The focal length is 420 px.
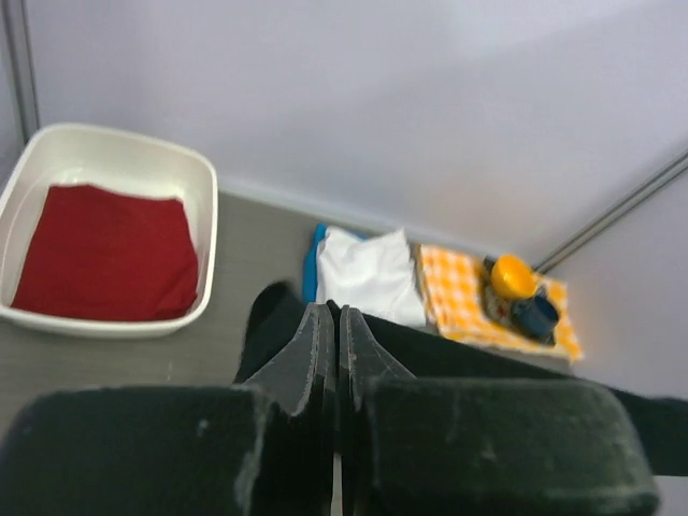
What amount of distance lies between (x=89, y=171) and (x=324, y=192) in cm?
42.7

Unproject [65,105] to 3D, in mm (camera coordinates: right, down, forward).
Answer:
(-467, -257, 695)

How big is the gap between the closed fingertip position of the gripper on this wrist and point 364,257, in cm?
65.9

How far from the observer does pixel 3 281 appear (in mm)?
531

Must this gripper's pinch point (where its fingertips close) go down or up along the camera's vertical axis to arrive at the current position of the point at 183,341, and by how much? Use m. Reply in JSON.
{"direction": "down", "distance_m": 0.102}

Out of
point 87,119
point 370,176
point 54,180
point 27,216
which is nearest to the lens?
point 27,216

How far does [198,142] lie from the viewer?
769 millimetres

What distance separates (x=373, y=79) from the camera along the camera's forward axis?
0.694 m

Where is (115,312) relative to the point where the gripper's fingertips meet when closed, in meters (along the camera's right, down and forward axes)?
(-0.314, 0.054, 0.431)

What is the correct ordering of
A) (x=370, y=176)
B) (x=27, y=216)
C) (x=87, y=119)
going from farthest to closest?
1. (x=370, y=176)
2. (x=87, y=119)
3. (x=27, y=216)

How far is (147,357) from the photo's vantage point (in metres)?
0.588

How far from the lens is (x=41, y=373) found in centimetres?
52.2

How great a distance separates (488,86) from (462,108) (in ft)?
0.178

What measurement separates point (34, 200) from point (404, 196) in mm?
659

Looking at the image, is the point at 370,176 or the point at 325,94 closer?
the point at 325,94

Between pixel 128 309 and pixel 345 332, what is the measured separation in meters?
0.570

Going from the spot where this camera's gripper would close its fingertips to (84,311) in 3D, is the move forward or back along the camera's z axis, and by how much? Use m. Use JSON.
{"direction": "forward", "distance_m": 0.415}

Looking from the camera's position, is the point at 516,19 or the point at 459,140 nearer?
the point at 516,19

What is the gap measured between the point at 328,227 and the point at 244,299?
0.712 ft

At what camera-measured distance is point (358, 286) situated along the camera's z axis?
76.3cm

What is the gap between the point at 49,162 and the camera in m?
0.647

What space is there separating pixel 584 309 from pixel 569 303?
0.045 meters

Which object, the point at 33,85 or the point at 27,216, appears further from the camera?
the point at 33,85

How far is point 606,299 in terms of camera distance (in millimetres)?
973

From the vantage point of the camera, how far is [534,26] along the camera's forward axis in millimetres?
642

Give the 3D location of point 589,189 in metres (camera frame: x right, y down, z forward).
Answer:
(0.544, -0.157, 0.932)

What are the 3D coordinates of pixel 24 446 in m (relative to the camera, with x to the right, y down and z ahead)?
(-0.024, 0.014, 0.031)
